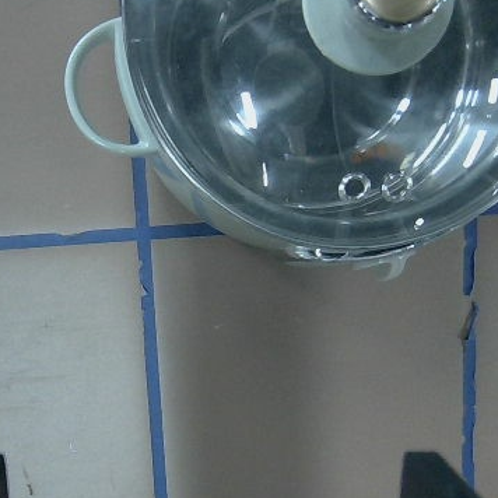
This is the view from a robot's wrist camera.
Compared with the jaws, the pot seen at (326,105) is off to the right.
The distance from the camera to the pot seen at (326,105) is 41.8 cm.
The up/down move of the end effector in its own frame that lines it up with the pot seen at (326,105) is 11.4 cm up.
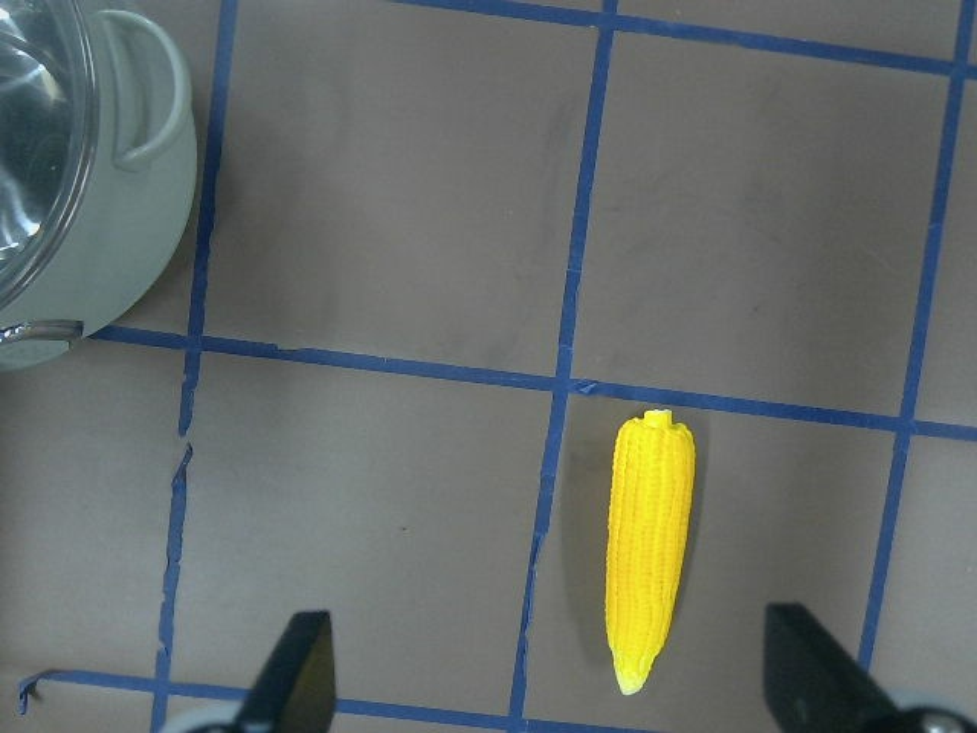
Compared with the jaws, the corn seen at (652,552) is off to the right.
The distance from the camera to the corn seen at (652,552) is 43.7 cm.
